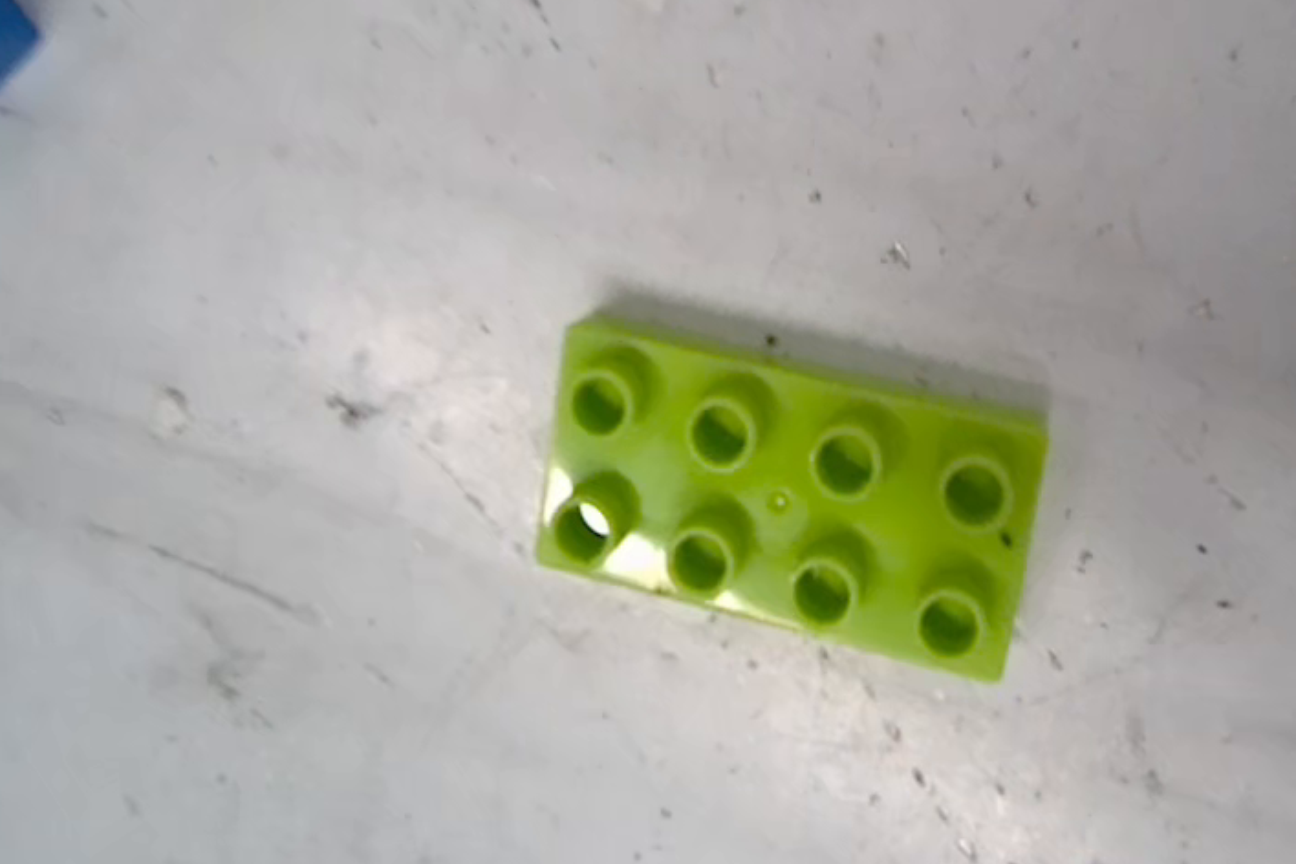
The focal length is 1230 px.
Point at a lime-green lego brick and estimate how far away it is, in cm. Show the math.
Location: (760, 487)
Edge pixels: (552, 441), (1027, 552)
Apparent span = √((1027 - 552)² + (552 - 441)²) = 488 px
Physical span ≈ 6.1 cm
Depth = focal length · physical span / apparent span = 1230 · 6.1 / 488 = 15.4 cm
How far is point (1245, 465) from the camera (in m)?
0.156
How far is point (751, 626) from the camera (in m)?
0.169
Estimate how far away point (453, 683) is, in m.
0.178
